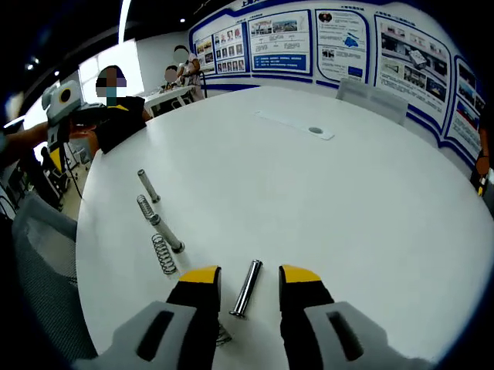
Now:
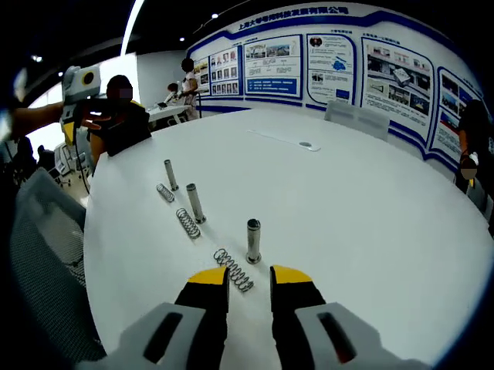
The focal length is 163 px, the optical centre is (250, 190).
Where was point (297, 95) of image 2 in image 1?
[307, 71]
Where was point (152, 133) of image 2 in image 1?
[148, 122]
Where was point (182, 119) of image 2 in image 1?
[186, 100]
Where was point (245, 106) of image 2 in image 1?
[252, 83]
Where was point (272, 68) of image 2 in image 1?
[280, 44]
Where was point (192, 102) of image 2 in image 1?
[196, 82]
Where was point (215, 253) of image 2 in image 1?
hidden
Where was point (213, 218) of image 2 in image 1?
[195, 243]
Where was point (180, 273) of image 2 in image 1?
hidden
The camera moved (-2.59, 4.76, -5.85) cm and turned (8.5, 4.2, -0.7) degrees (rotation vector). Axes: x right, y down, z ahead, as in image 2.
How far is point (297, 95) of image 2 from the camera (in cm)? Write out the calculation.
Match in image 1: (307, 71)
Lens distortion: too large to triangulate
Estimated depth ~ 197.7 cm
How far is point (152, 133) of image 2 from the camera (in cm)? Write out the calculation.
Match in image 1: (148, 122)
Lens distortion: too large to triangulate
Estimated depth ~ 67.9 cm
